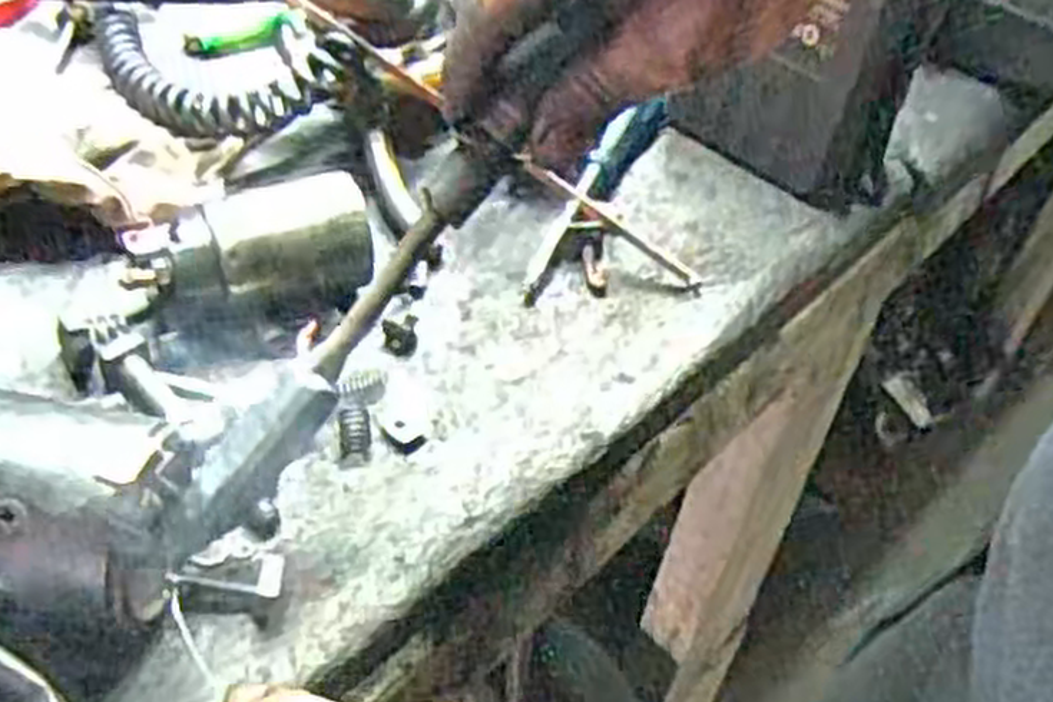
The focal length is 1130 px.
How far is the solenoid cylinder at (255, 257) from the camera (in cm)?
51.4
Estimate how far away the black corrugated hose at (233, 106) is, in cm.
59.0
